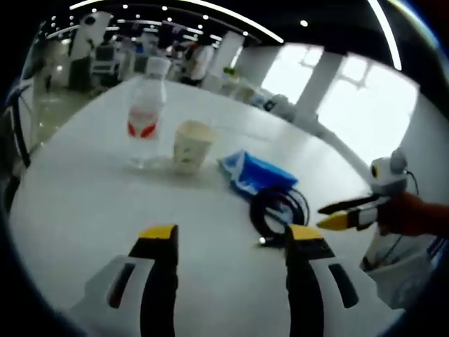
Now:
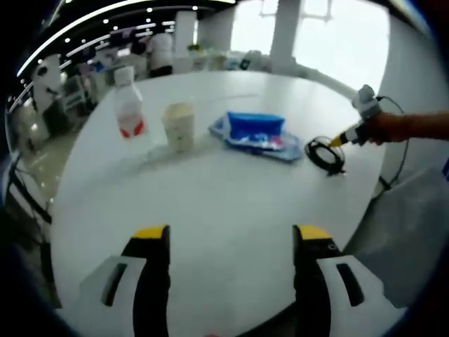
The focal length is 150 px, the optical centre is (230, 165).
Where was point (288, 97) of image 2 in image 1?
[301, 153]
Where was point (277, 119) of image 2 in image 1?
[290, 178]
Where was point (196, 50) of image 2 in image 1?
[230, 74]
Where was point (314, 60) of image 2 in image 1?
[335, 122]
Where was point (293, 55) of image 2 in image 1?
[317, 112]
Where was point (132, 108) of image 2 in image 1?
[152, 106]
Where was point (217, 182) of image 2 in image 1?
[208, 223]
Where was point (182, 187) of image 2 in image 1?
[170, 214]
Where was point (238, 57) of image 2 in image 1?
[266, 97]
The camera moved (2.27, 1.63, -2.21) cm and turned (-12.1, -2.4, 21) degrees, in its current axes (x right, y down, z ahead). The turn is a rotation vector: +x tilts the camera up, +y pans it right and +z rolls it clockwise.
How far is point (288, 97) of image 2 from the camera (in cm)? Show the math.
In image 1: (301, 153)
Lens distortion: too large to triangulate
Depth ≈ 65.6 cm
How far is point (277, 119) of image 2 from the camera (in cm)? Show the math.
In image 1: (290, 178)
Lens distortion: small
Corrected for the turn = (290, 178) rotated by (12.1, 2.4, -21) degrees = (293, 122)
Parallax in x = 293 − 277 = 16 px
Pixels from centre = 293 − 230 = 63 px
Depth = (focal length × move right − pixels from centre × move ahead) ÷ parallax = (150 × 2.27 − 63 × (-2.21)) ÷ 16 = (340.5 − (-139.23)) ÷ 16 = 479.73 ÷ 16 = 30.0 cm
